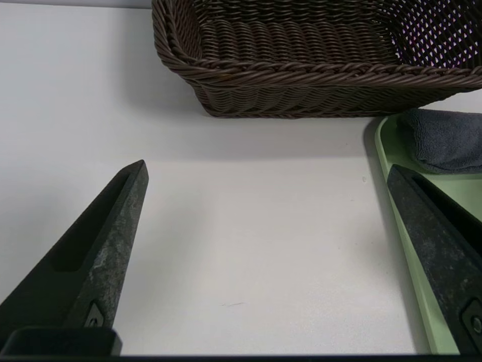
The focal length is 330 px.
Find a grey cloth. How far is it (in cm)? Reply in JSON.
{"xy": [459, 142], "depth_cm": 28.6}
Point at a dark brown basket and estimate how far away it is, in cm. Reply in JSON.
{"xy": [339, 77], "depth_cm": 23.4}
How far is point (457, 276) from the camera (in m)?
0.085
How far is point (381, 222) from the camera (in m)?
0.296
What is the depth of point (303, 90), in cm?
26.4
